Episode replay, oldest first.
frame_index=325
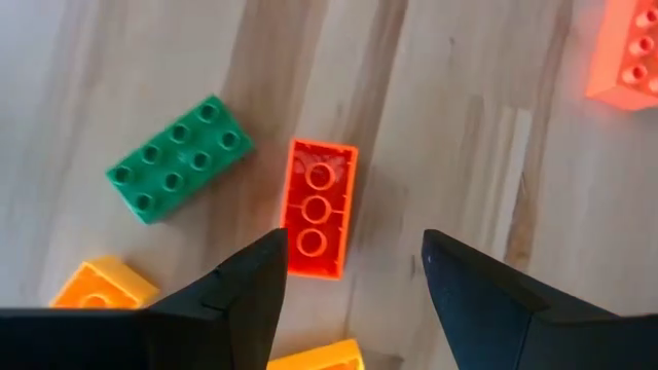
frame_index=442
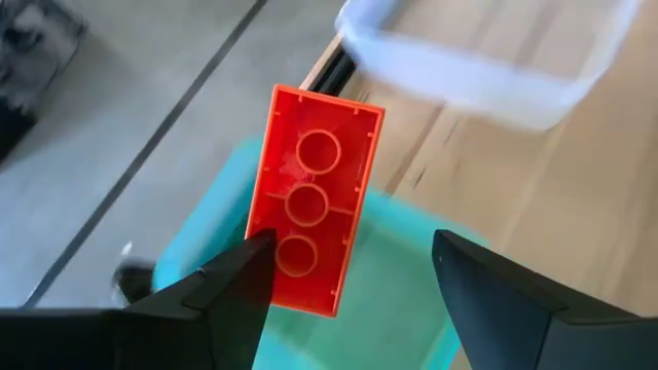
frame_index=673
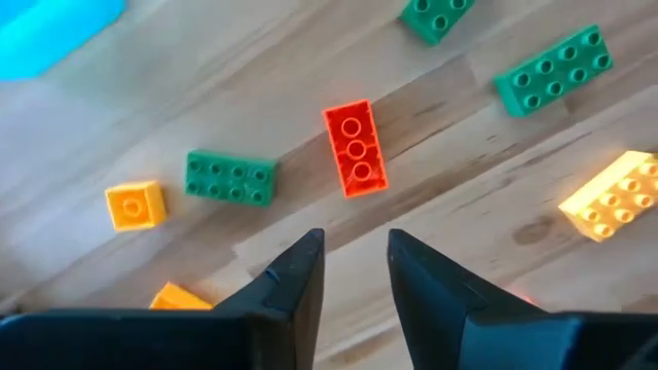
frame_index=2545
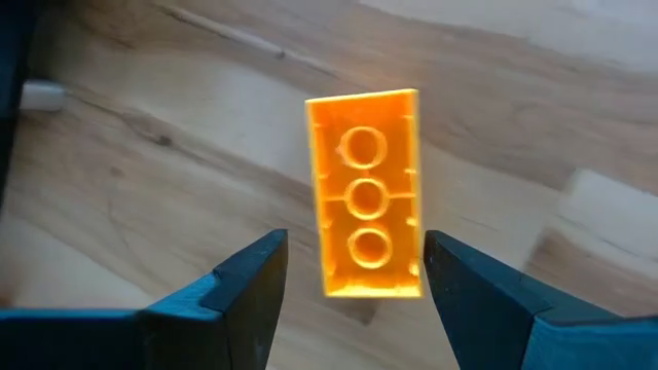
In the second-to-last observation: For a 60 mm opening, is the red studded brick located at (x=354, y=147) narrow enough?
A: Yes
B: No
A
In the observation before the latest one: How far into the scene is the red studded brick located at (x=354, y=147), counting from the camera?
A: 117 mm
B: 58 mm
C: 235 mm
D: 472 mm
C
